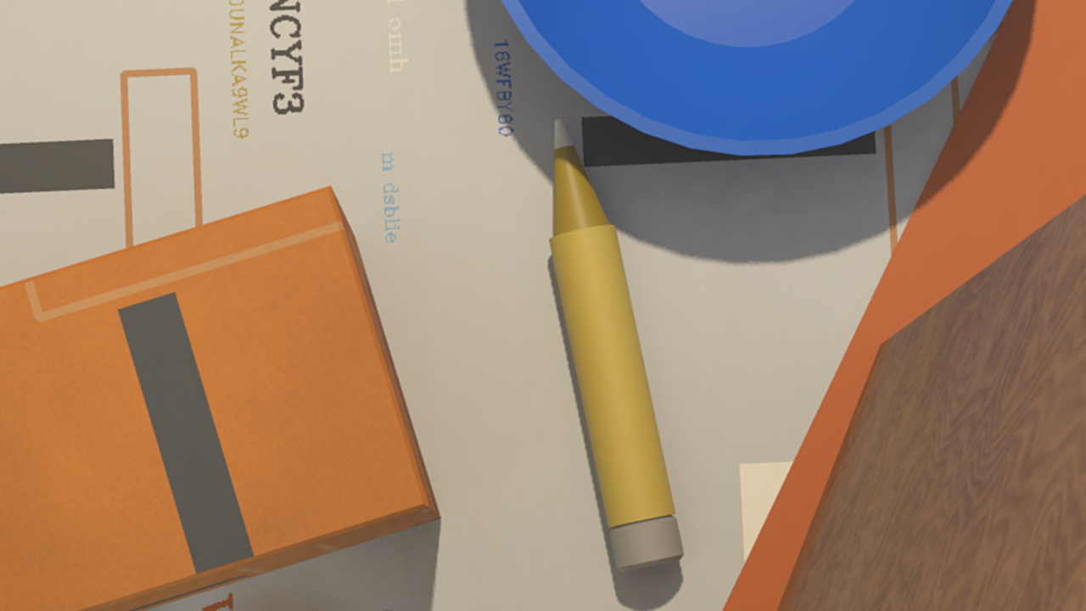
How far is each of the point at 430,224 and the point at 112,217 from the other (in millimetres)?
68

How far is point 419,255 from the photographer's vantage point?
2.128 feet

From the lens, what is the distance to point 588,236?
63.5 cm

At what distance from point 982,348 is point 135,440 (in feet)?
0.58

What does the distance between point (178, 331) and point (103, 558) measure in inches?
1.74

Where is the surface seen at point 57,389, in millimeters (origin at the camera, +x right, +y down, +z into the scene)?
(-90, 16, 563)

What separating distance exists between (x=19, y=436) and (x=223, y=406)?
0.125ft

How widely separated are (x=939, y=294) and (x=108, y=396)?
0.19m

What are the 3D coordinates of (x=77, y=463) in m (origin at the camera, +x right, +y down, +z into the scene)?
(-0.086, 0.029, 0.562)

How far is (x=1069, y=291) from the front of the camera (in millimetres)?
386

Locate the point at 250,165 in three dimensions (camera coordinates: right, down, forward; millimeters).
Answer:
(-63, -30, 650)

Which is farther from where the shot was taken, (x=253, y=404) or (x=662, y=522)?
(x=662, y=522)

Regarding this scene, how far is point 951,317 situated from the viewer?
52.0cm

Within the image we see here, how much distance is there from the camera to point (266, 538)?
1.840 ft

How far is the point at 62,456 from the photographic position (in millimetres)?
562

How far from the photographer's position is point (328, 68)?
0.65m

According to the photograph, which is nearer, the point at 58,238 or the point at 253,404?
the point at 253,404

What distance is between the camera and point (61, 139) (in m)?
0.65

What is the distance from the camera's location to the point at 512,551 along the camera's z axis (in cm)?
64.3

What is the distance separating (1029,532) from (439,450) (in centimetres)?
31.4
